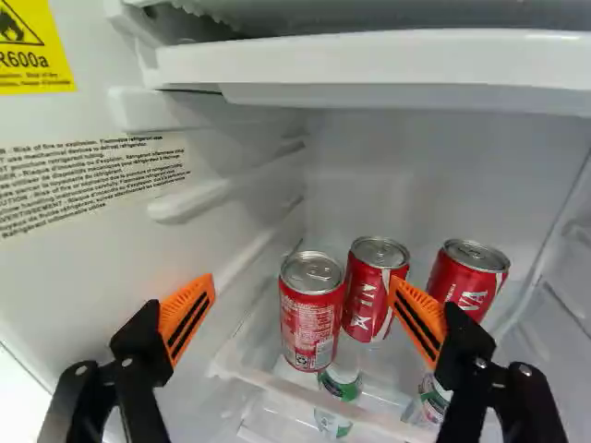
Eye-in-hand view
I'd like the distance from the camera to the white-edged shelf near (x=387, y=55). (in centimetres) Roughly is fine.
8 cm

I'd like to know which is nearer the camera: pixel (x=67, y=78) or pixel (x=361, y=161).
pixel (x=67, y=78)

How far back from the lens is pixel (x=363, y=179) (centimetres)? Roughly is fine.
36 cm

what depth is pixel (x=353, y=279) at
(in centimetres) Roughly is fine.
21 cm

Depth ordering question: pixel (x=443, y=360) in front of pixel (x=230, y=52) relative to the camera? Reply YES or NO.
NO

